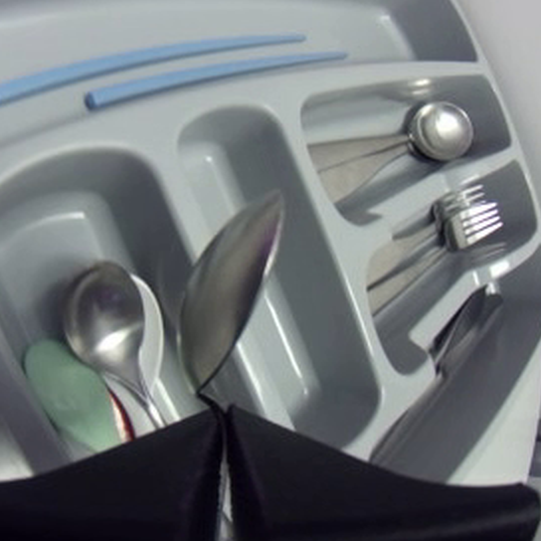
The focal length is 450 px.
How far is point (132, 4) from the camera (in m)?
0.165
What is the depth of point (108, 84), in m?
0.158
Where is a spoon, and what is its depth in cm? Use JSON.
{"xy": [104, 315], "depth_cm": 12.8}
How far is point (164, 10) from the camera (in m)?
0.176
